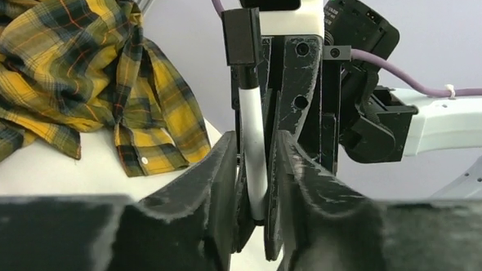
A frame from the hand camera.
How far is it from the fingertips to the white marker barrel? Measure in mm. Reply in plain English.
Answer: Around 10 millimetres to the white marker barrel.
